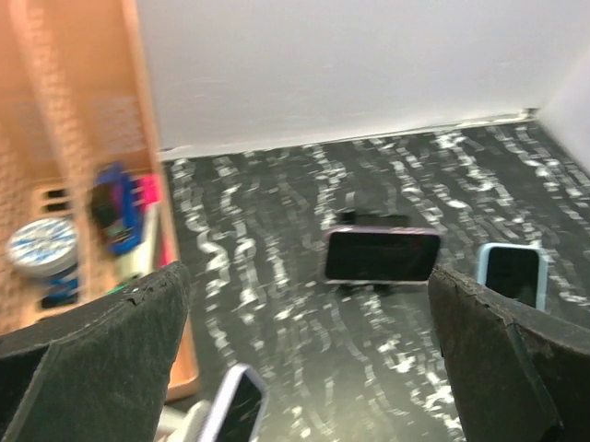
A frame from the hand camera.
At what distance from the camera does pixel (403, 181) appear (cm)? 64.9 centimetres.
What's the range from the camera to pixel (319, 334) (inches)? 18.4 inches.
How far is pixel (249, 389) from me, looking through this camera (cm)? 35.6 centimetres.
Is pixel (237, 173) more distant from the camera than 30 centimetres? Yep.
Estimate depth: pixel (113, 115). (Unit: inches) 19.5 inches.
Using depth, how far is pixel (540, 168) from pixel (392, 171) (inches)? 11.9 inches.
